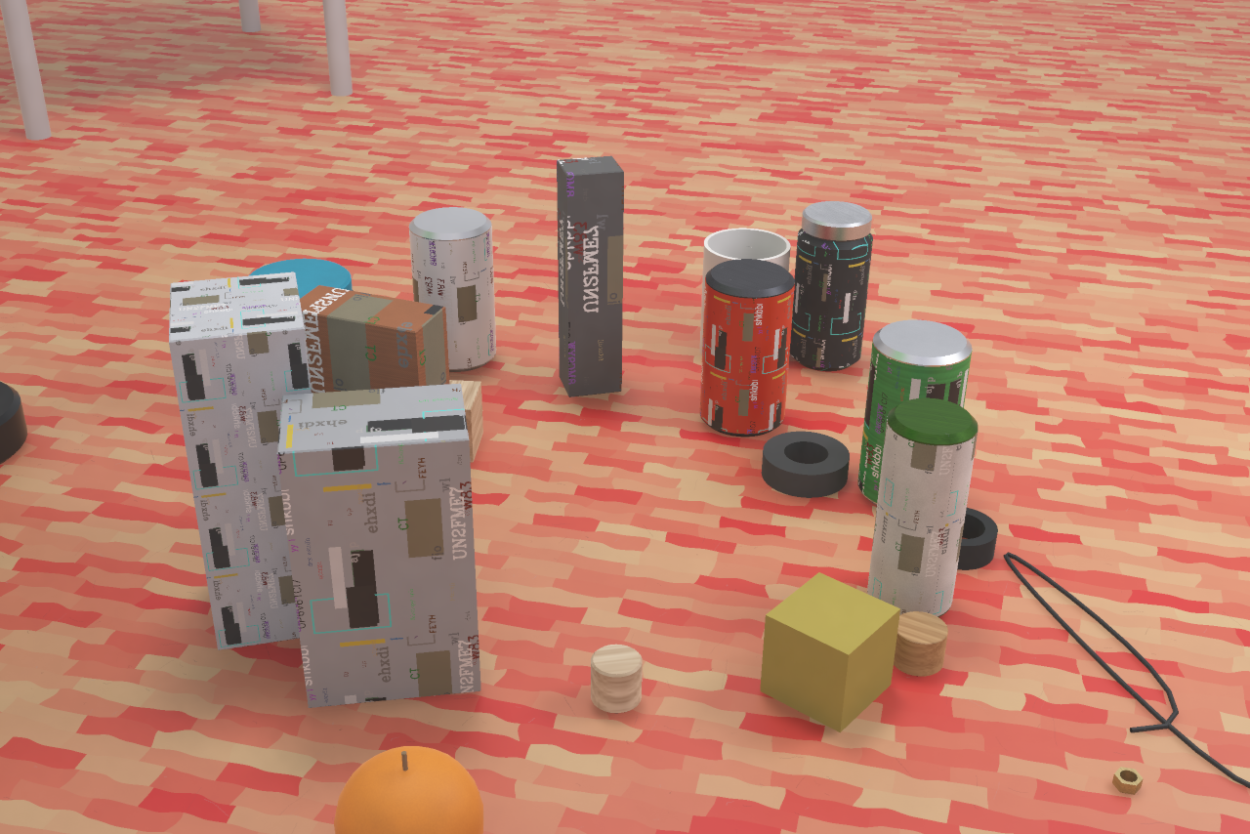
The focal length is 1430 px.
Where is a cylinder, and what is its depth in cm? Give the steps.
Location: (920, 644)
Endpoints: (917, 674), (925, 612)
Span in pixels = √((925 − 917)² + (674 − 612)²) = 63 px
Real span ≈ 3.7 cm
Depth = focal length × real span ÷ span in pixels = 1430 × 3.7 ÷ 63 = 84.0 cm
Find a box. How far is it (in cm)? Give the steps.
Location: (236, 441)
Endpoints: (228, 279), (280, 640)
Span in pixels = √((280 − 228)² + (640 − 279)²) = 365 px
Real span ≈ 21.9 cm
Depth = focal length × real span ÷ span in pixels = 1430 × 21.9 ÷ 365 = 85.8 cm
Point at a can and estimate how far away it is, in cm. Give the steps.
Location: (746, 347)
Endpoints: (741, 436), (751, 258)
Span in pixels = √((751 − 741)² + (436 − 258)²) = 178 px
Real span ≈ 13.4 cm
Depth = focal length × real span ÷ span in pixels = 1430 × 13.4 ÷ 178 = 107.7 cm
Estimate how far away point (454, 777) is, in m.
0.678
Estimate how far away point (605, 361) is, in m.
1.132
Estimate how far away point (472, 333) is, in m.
1.160
